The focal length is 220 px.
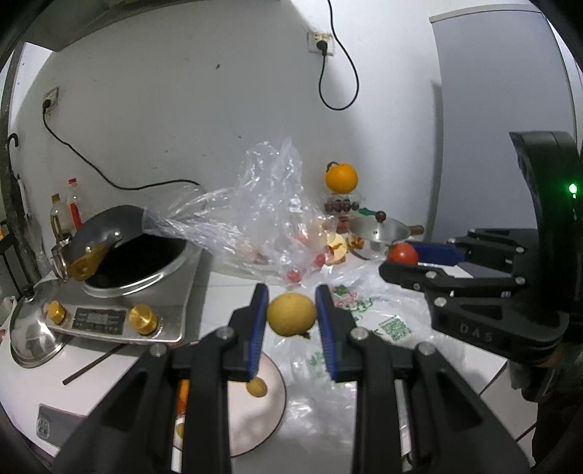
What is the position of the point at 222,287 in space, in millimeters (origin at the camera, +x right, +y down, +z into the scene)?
(-141, 109, 443)

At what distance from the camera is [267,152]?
468mm

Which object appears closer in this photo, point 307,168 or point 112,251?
point 112,251

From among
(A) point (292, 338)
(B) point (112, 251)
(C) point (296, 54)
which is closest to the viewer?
(A) point (292, 338)

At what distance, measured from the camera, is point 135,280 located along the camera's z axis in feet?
0.995

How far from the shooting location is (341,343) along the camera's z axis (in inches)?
2.97

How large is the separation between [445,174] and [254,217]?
25.25 inches

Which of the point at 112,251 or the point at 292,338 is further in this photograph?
the point at 112,251

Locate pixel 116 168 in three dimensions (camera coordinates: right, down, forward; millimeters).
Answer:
(-544, -210, 521)

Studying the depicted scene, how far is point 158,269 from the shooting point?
1.105 feet

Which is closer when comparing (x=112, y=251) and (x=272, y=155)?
(x=112, y=251)

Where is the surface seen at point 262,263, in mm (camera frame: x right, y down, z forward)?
(-57, 58, 454)

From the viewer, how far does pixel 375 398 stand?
0.046m

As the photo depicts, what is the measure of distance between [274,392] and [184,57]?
81.9 cm

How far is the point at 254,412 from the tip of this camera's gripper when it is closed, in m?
0.193

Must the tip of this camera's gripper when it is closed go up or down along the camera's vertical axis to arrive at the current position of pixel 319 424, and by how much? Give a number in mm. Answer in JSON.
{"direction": "down", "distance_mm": 181}

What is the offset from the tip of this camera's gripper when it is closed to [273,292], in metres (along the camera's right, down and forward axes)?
(-0.032, 0.078, 0.300)

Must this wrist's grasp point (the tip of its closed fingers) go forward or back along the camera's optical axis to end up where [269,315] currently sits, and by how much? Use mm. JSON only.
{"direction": "back", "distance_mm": 24}

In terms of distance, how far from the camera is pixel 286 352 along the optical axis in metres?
0.287

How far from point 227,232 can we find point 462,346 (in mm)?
508

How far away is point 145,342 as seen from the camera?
0.754ft

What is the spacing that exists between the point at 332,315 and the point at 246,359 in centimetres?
4.4

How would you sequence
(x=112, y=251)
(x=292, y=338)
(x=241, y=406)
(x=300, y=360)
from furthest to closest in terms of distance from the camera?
(x=112, y=251)
(x=292, y=338)
(x=300, y=360)
(x=241, y=406)

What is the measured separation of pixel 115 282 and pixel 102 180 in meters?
0.455

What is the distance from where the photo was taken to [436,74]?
66.7 cm

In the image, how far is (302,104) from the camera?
2.019ft

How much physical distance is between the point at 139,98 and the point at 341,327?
0.758m
